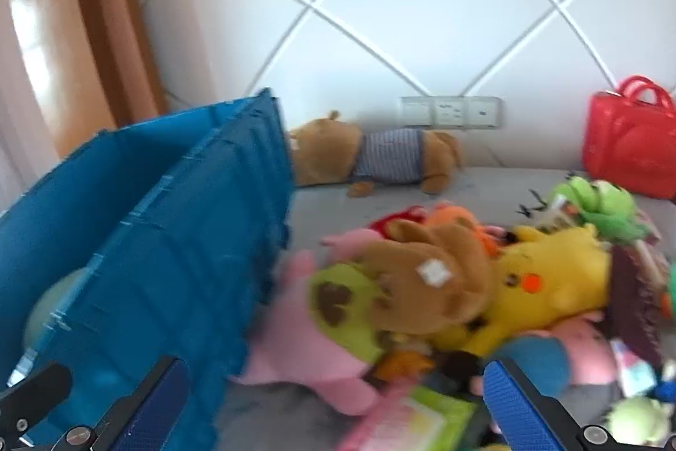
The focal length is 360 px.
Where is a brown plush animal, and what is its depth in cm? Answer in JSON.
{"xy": [330, 150], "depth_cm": 76.7}
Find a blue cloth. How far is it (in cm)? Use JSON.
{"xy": [390, 155], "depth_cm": 75.6}
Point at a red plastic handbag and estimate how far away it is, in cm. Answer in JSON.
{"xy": [635, 162], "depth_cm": 61.2}
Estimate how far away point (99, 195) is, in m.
0.589
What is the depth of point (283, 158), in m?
0.575
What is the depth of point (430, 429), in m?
0.343
